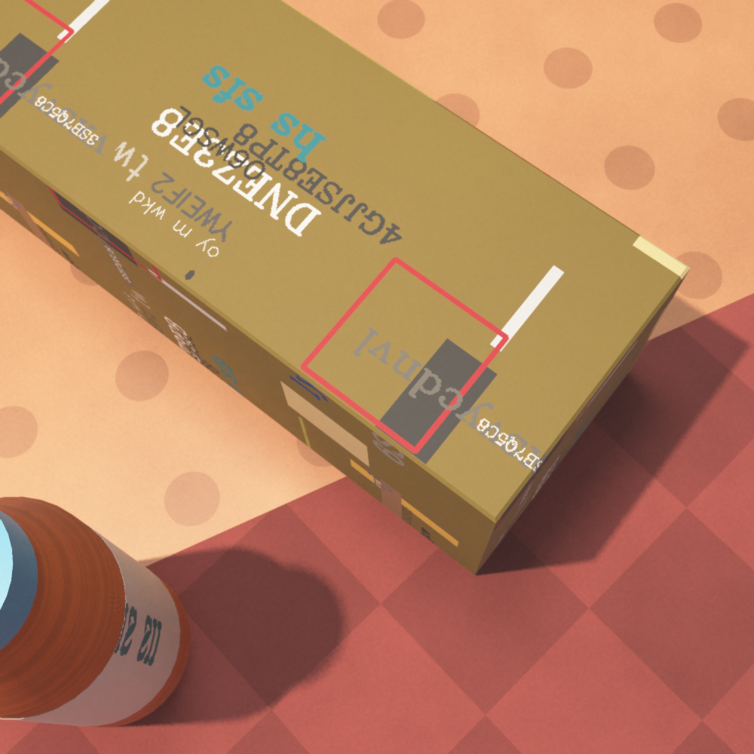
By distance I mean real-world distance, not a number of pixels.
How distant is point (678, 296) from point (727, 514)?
0.068 m

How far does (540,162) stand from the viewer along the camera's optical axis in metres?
0.342

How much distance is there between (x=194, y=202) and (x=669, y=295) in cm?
11.5

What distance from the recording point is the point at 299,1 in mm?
365

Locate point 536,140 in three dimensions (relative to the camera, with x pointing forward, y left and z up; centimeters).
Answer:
(34.5, -5.1, 7.6)

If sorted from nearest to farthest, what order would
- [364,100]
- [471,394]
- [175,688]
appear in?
[471,394] < [364,100] < [175,688]

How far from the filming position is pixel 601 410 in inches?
12.38

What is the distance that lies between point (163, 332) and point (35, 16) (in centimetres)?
9.4

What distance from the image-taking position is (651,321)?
0.823ft

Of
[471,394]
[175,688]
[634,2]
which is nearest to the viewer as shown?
[471,394]

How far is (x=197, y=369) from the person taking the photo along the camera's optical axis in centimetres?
32.1

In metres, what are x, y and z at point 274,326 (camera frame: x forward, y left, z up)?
(0.247, 0.024, 0.012)

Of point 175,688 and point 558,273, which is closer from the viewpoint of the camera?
point 558,273

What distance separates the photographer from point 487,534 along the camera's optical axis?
245mm

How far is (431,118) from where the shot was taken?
26.4cm

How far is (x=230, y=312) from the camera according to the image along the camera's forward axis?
24.8 cm

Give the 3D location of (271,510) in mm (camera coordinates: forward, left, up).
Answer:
(307, 30, -38)

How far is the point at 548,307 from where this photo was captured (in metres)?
0.247

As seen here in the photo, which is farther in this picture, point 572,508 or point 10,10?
point 572,508

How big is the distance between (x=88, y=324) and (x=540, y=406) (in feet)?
0.507

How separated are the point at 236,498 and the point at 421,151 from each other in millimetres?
114

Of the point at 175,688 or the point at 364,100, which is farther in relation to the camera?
the point at 175,688

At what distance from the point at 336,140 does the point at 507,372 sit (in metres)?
0.072
